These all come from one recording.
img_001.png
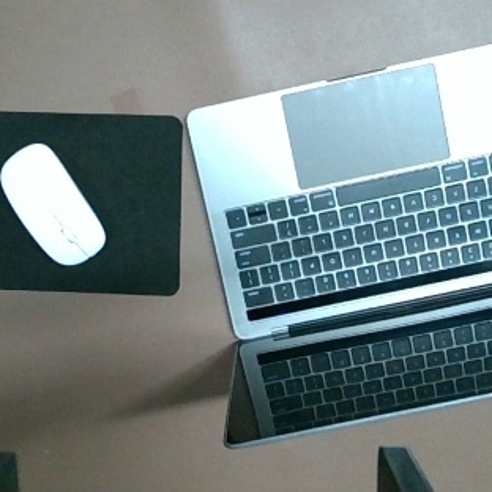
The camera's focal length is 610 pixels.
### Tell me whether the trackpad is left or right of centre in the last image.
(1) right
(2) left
(1) right

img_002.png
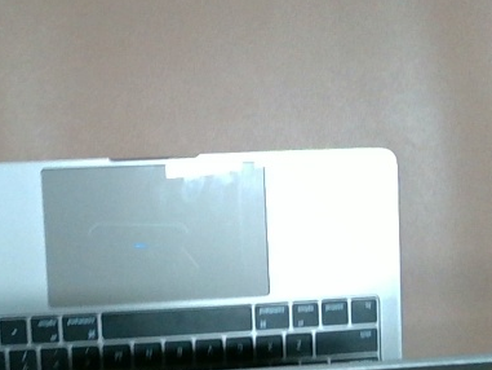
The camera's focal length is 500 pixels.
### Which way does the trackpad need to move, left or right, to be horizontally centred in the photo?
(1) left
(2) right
(2) right

